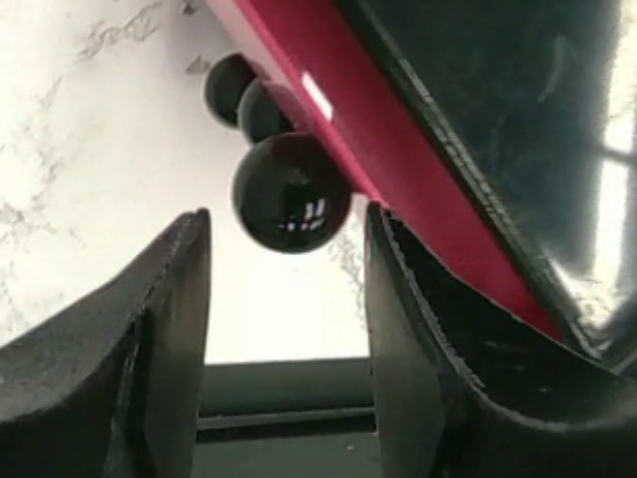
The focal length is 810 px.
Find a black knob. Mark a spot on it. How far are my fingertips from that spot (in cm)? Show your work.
Where the fingertips would meet: at (284, 230), depth: about 14.9 cm
Black knob: at (288, 193), depth: about 20.1 cm
Forward = object depth - fingertip depth = 20.1 - 14.9 = 5.2 cm
Right of the fingertips: about 0.0 cm
Down from the fingertips: about -0.3 cm
Total distance = sqrt(forward^2 + right^2 + down^2) = sqrt(5.2^2 + 0.0^2 + (-0.3)^2) = 5.2 cm
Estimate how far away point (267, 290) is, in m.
0.379
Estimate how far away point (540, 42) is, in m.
0.180
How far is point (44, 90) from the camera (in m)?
0.334
